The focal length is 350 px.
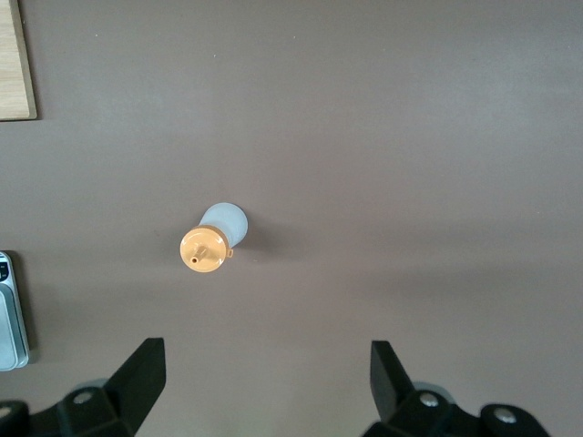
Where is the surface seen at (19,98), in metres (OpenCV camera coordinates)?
(-0.404, -0.179, 0.515)

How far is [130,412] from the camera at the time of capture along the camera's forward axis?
0.120 metres

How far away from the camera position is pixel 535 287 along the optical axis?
570 mm

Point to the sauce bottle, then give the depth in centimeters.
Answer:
(214, 242), 39.8 centimeters

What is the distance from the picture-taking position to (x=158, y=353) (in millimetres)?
143

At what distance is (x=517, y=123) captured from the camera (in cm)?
52.3

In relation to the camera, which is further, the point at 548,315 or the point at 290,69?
the point at 548,315

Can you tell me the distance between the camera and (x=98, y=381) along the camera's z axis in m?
0.616

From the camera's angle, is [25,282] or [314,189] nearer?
[314,189]

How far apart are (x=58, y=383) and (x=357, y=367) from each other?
0.527m

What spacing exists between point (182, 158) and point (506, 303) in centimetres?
57.1

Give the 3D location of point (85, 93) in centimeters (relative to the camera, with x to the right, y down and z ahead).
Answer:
(-31.4, -19.1, 52.6)

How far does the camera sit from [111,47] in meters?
0.514

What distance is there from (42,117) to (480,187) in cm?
68.1

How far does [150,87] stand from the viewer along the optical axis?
0.523 metres

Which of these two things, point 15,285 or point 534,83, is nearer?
point 534,83

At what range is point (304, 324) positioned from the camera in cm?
58.8

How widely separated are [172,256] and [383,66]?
17.16 inches

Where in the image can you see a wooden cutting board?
(11, 65)
